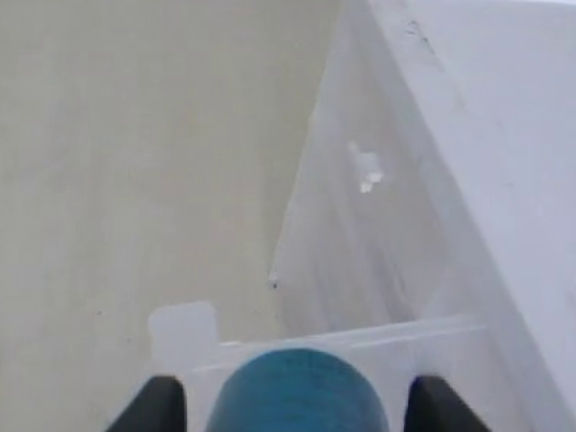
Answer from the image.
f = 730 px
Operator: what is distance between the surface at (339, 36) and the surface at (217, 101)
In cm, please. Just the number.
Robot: 29.4
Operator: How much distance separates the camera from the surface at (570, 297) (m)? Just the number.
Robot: 0.215
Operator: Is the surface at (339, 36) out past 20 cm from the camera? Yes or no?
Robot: Yes
